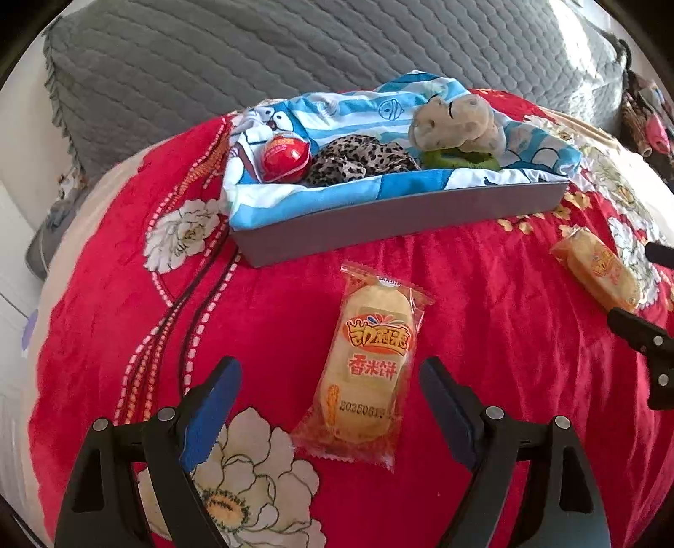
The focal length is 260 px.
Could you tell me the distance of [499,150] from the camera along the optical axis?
6.74 inches

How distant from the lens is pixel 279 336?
0.153 meters

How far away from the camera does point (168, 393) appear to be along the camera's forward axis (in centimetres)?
13.2

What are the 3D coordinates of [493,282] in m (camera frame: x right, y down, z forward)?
(0.107, -0.004, 0.149)

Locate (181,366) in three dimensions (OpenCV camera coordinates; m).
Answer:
(-0.097, 0.050, 0.142)

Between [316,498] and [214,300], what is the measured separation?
140mm

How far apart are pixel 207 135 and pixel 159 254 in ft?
0.803

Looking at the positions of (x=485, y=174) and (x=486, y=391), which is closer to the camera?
(x=486, y=391)

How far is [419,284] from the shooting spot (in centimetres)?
15.8

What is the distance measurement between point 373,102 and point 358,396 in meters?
0.333

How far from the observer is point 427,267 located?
0.164 meters

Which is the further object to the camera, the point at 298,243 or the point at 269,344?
the point at 298,243

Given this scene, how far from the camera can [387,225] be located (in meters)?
0.172

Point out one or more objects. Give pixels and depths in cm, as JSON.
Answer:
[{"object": "blue cartoon cloth", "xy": [337, 114], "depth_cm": 28.2}, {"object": "red blanket", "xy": [127, 295], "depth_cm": 17.0}, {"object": "plush toy", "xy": [457, 120], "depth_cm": 16.7}, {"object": "red ball", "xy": [284, 158], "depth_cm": 20.1}, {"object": "rice cracker packet", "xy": [371, 367], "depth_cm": 11.5}, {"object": "leopard-print cloth", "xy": [358, 158], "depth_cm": 20.6}]

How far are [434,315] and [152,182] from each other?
35.6 cm

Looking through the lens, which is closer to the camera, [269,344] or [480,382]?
[480,382]

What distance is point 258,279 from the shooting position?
178mm

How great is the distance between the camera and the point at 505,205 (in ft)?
0.557
